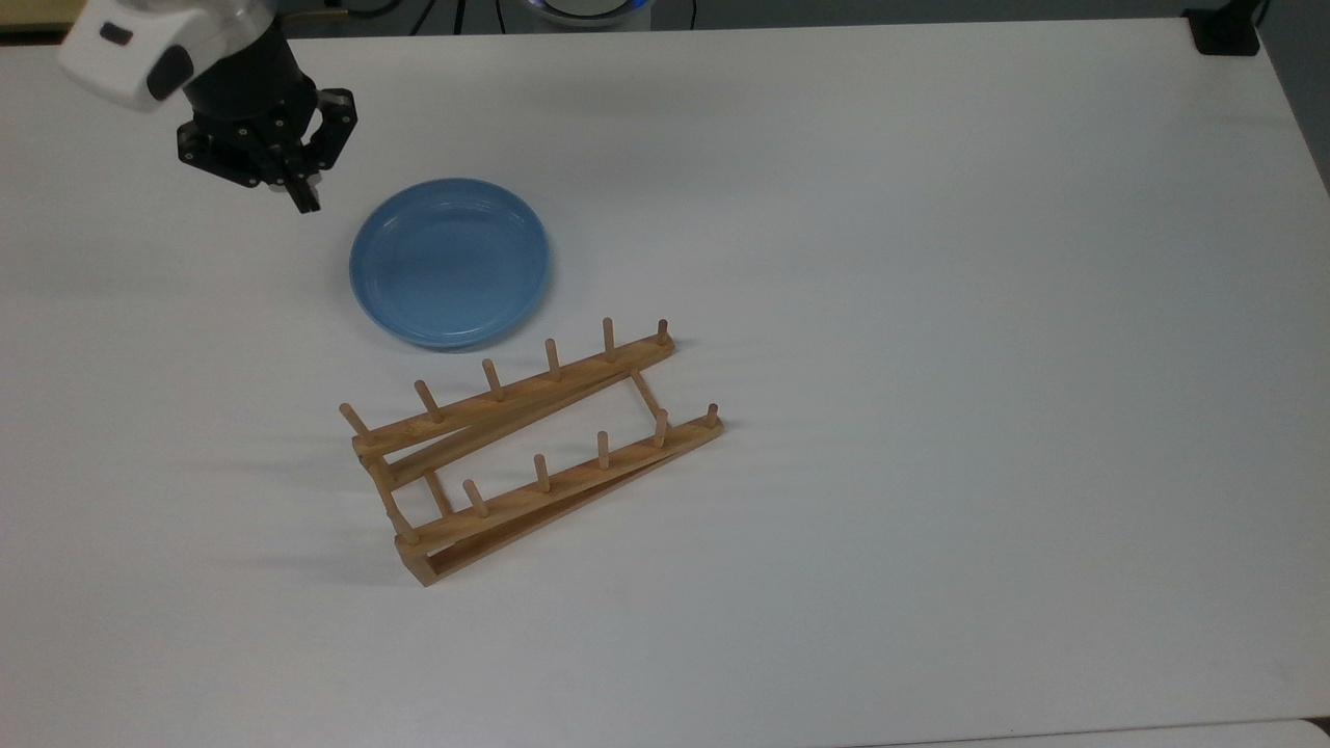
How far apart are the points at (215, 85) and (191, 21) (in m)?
0.061
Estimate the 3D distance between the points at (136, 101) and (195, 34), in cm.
5.1
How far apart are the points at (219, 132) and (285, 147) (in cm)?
4.3
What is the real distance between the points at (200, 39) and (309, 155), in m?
0.160
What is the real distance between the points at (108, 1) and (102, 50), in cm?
3.1
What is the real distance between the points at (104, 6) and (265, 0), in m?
0.087
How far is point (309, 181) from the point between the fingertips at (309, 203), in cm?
3.3
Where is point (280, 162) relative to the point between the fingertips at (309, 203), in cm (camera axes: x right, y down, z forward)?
-0.6, -2.3, -4.1
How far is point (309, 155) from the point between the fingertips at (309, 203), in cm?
5.5
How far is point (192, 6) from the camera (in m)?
0.527
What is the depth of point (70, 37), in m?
0.532
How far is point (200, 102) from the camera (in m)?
0.598
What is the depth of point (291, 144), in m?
0.665
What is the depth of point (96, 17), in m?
0.532
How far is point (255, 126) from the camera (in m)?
0.649
